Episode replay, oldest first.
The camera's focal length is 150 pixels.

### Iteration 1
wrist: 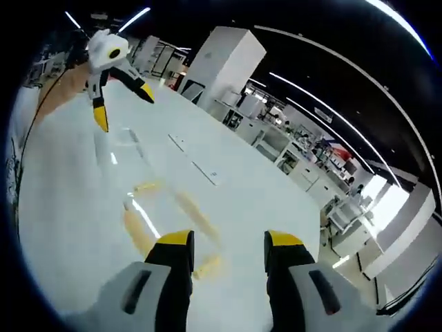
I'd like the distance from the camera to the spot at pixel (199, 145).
62.0 centimetres.

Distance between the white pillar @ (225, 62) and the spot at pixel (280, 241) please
331.6 centimetres.

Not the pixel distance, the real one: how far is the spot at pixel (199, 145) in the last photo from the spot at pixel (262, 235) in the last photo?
44.2 centimetres.


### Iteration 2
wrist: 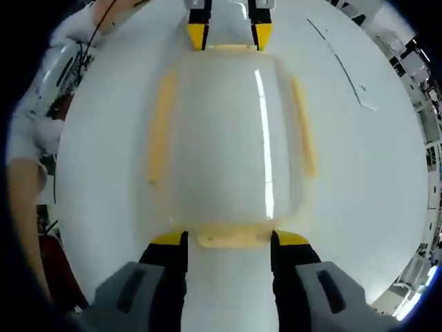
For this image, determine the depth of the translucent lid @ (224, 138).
13.6 centimetres.


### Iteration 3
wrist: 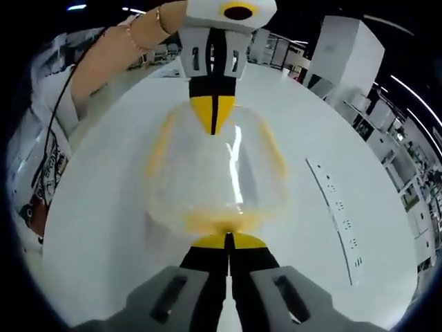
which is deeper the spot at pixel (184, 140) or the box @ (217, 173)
The spot at pixel (184, 140).

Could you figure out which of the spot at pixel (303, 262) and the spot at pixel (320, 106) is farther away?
The spot at pixel (320, 106).

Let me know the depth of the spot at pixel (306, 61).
406.1 centimetres.

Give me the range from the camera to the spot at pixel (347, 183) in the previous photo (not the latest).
13.0 centimetres.

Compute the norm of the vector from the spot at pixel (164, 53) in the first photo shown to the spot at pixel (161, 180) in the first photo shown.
785.1 centimetres.


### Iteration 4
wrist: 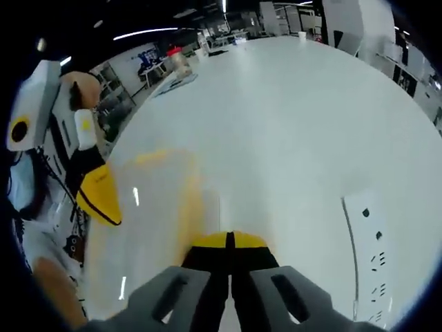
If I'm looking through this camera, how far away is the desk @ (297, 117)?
22.1 centimetres.

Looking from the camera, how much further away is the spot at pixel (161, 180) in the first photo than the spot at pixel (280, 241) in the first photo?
25.6 centimetres.

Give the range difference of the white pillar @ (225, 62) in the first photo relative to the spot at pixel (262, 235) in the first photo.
212.1 centimetres.

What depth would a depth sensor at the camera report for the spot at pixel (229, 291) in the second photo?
11.5 centimetres.

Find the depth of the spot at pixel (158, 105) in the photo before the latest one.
37.2 centimetres.

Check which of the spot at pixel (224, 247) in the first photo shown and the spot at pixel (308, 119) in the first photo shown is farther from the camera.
The spot at pixel (308, 119) in the first photo shown.

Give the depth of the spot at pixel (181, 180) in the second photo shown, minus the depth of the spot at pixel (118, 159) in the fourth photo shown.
-20.6 centimetres.

